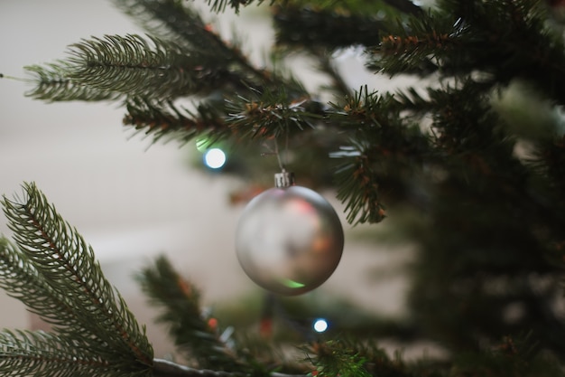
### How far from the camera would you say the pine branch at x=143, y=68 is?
50.6cm

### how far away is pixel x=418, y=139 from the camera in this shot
57.0cm

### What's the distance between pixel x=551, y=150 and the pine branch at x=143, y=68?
24.4cm

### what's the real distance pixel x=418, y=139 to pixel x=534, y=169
7.4cm

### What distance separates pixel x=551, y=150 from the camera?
53.4cm

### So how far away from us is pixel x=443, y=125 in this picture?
52.6cm

